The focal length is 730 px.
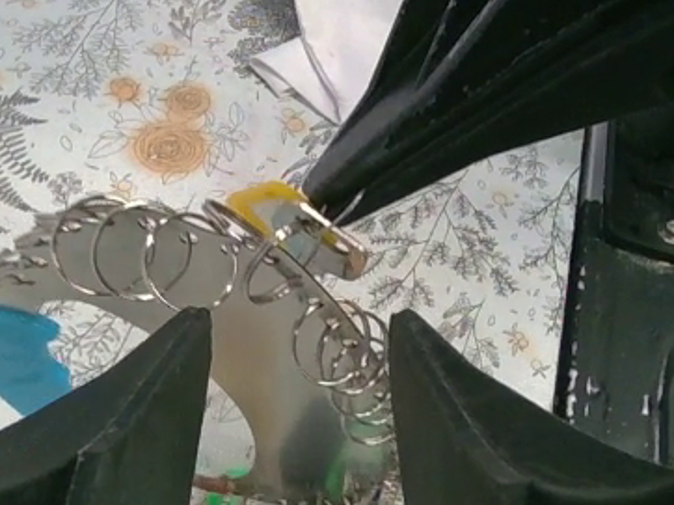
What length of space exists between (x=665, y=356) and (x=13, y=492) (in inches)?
14.62

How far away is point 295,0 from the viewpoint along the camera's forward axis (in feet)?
1.523

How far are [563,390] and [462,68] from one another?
262 millimetres

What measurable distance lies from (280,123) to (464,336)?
169 mm

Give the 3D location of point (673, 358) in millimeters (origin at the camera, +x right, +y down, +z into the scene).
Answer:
(170, 54, 372)

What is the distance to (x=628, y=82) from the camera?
12.3 centimetres

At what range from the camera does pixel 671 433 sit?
0.347 metres

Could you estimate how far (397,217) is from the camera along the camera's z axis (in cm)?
40.4

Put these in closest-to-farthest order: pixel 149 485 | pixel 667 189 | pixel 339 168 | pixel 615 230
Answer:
pixel 149 485 < pixel 339 168 < pixel 615 230 < pixel 667 189

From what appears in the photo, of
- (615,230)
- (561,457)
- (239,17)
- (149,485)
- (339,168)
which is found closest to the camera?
(561,457)

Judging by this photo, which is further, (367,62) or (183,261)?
(367,62)

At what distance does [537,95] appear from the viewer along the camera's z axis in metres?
0.128

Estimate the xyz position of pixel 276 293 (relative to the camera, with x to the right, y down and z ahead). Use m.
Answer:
(-0.015, 0.010, 0.175)

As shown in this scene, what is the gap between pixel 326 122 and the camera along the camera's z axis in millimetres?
439

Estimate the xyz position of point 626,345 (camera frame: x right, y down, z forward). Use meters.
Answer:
(0.147, 0.047, 0.374)

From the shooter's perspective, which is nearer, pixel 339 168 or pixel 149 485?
pixel 149 485

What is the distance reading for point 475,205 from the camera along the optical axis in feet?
1.372

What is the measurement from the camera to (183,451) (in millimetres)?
124

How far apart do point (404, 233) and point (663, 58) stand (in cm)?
28.0

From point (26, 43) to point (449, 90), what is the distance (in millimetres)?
388

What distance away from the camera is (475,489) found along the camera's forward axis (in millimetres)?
78

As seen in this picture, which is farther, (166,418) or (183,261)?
(183,261)

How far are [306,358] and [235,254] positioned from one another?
0.037 meters
